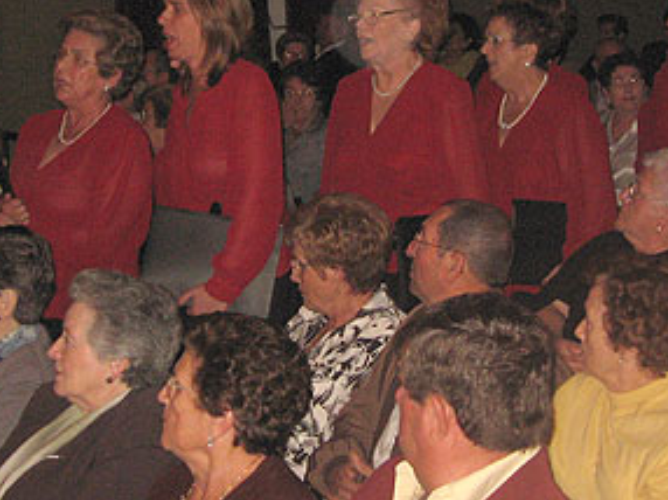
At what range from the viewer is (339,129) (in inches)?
162

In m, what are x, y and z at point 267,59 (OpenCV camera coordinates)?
(-0.40, -1.15, 9.24)

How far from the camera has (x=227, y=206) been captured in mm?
3772

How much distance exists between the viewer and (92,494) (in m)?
2.90

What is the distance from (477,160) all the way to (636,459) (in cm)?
130

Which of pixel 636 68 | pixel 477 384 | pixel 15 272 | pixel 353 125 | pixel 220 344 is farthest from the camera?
pixel 636 68

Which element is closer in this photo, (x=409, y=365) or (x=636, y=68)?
(x=409, y=365)

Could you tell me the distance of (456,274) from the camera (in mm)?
3389

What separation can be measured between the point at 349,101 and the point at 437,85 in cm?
30

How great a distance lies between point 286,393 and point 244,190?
1.10 meters

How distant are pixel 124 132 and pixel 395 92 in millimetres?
704

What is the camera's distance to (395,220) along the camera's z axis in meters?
3.99

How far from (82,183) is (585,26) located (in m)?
7.25

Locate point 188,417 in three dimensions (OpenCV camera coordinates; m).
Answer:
(-0.24, 0.28, 2.65)

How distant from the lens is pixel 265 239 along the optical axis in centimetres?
368

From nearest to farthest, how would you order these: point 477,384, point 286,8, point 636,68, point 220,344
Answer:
1. point 477,384
2. point 220,344
3. point 636,68
4. point 286,8

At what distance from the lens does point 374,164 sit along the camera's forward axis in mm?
4006

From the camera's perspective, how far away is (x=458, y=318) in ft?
7.23

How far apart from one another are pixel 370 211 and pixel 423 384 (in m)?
1.20

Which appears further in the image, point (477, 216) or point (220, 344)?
point (477, 216)

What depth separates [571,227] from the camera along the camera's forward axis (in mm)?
4302

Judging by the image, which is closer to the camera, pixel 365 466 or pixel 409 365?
pixel 409 365

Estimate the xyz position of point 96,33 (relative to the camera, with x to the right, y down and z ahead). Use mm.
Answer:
(-590, -539, 3850)
